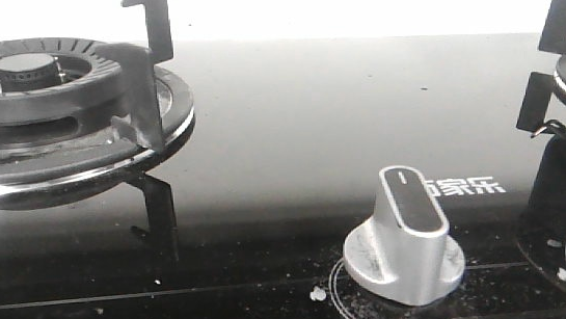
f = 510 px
Query: what depth is the silver knob at column 402, row 257 at
Report lengths in mm. A rough figure will do. Number only.
Result: 160
Query: I need the width of the silver knob at column 402, row 257. Report lengths in mm. A rough figure will do. Number only.
Result: 36
